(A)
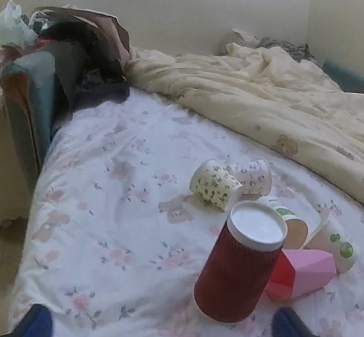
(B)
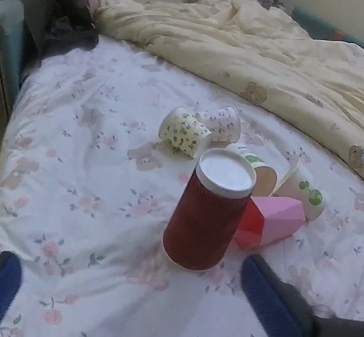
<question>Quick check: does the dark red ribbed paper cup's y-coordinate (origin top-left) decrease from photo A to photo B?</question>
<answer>yes</answer>
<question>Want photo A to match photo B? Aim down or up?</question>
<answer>down</answer>
